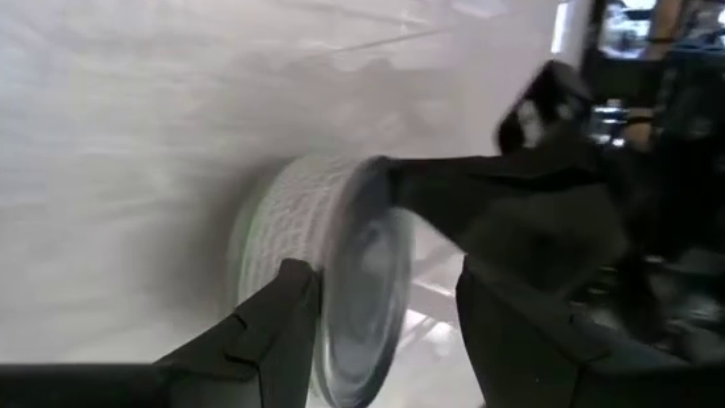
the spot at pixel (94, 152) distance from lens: 10.8 cm
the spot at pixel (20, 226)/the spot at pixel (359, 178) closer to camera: the spot at pixel (20, 226)
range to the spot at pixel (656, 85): 46.8 cm
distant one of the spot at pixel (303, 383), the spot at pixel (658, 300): the spot at pixel (658, 300)
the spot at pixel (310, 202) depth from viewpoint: 12.6 cm
